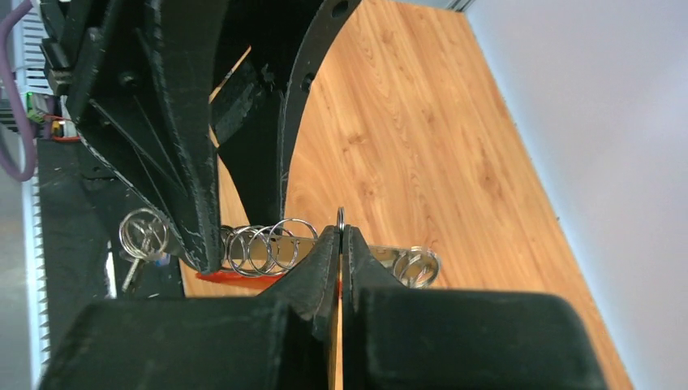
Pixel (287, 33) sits 132 mm from the camera.
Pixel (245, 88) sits 154 mm from the camera.
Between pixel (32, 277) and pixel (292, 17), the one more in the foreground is pixel (292, 17).
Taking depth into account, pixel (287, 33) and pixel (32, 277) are 366 mm apart.
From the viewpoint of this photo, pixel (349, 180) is 528 mm away.
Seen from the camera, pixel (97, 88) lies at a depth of 117 mm.
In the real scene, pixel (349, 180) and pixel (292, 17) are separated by 403 mm, point to point.
